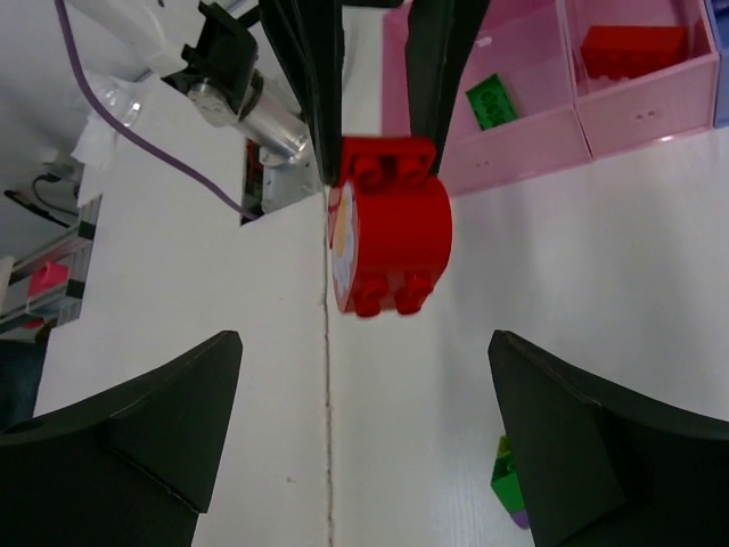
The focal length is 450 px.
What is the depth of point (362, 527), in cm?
35.9
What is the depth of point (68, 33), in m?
0.365
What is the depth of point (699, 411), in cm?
26.1
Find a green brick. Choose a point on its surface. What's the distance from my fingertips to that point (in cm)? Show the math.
Where the fingertips would meet: pixel (364, 344), depth ≈ 14.9 cm
Green brick: pixel (492, 107), depth ≈ 38.5 cm
Ahead = object depth − fingertip depth = 38.5 − 14.9 = 23.6 cm
Right of the fingertips ≈ 10.6 cm
Down from the fingertips ≈ -16.9 cm
Straight-line distance = √(ahead² + right² + down²) = √(23.6² + 10.6² + (-16.9)²) = 30.9 cm
